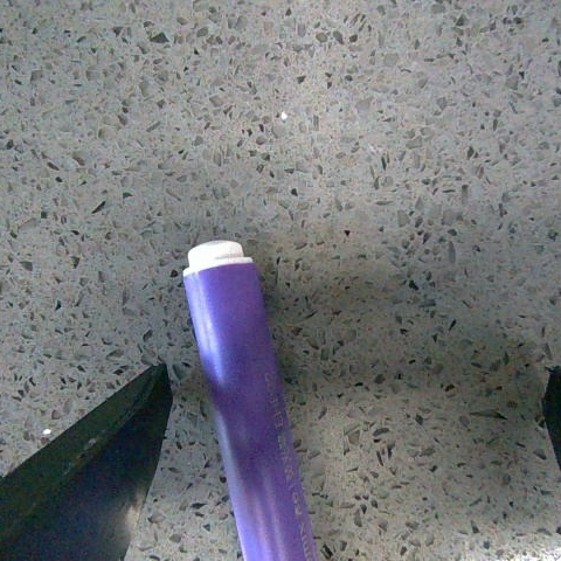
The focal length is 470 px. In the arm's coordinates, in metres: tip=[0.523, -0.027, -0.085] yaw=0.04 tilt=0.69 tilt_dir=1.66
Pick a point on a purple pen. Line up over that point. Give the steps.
Purple pen: pixel (222, 281)
Spot straight below the gripper: (351, 384)
Gap right in the picture ~ -0.027 m
Gap up in the picture ~ 0.020 m
Picture right, in the arm's axes = (cos(yaw), sin(yaw)) = (cos(0.04), sin(0.04)) = (0.999, 0.040)
Picture up, in the arm's axes = (-sin(yaw), cos(yaw)) = (-0.040, 0.999)
Move = gap right * picture right + gap up * picture up = -0.027 * (0.999, 0.040) + 0.020 * (-0.040, 0.999) = (-0.028, 0.019) m
Target = tip + move = (0.523, -0.027) + (-0.028, 0.019) = (0.495, -0.008) m
Distance to move = sqrt((-0.028)**2 + 0.019**2) = 0.034 m
Lined up before moving (within 0.02 m)? 0.034 >= 0.02, so no
